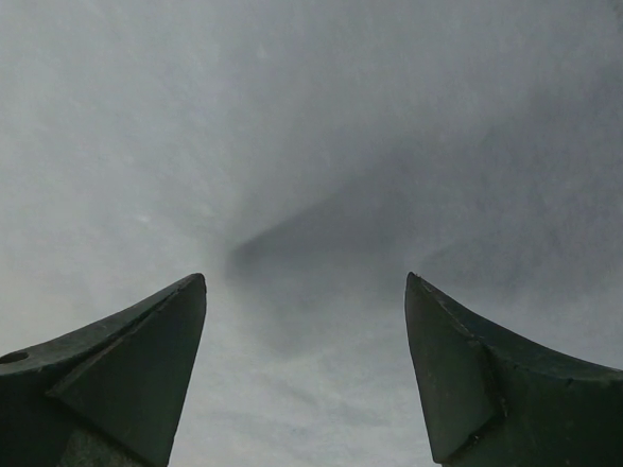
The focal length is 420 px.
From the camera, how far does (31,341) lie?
0.676 feet

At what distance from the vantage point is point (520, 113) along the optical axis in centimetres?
13.6

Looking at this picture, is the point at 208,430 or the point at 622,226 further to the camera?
the point at 208,430

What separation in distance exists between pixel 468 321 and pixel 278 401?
120 millimetres

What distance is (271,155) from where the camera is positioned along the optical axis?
0.155 meters

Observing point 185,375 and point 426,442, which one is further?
point 426,442

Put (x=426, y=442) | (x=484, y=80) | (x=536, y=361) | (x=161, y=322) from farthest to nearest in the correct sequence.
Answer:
(x=426, y=442), (x=484, y=80), (x=161, y=322), (x=536, y=361)

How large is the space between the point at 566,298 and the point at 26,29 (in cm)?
22.5

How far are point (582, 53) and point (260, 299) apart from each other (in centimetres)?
14.3

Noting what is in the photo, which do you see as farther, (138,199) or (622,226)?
(138,199)

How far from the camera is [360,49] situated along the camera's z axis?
0.138 meters

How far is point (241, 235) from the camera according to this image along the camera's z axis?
0.168 meters

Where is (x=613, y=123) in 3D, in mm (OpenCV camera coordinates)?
(98, -35, 132)

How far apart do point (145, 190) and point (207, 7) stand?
2.85 inches

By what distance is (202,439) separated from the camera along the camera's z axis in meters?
0.208

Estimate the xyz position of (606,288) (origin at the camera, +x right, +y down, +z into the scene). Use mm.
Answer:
(107, 20, 148)

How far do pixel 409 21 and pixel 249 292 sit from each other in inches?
4.60

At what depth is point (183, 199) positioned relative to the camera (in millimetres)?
167

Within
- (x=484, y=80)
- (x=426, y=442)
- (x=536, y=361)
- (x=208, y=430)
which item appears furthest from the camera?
(x=208, y=430)

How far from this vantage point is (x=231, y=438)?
0.669ft

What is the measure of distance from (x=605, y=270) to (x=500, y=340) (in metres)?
0.089

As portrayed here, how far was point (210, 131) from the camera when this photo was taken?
156 mm

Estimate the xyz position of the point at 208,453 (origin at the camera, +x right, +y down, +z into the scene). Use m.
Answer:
(-0.052, 0.111, 0.210)
